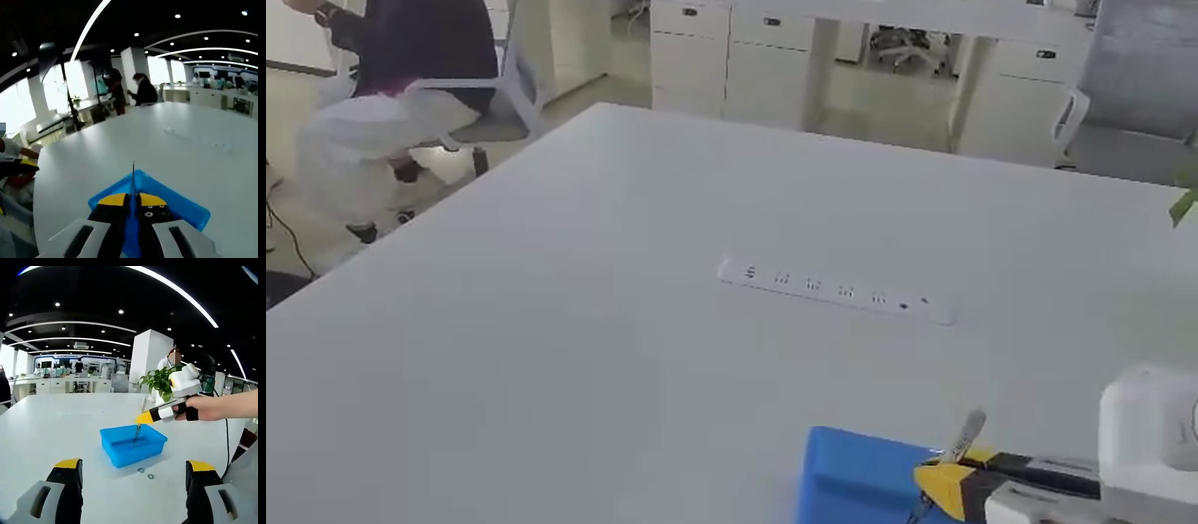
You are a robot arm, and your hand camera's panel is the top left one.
- depth order point 111,115 vs the container at 184,206 - farther: Point 111,115.
- point 95,116 behind point 209,130 (depth): 2.3 m.
- distance camera to point 186,93: 2.8 m.
- point 215,179 camera depth: 0.2 m.
- deeper object, point 47,111 vs point 143,161: Point 47,111.
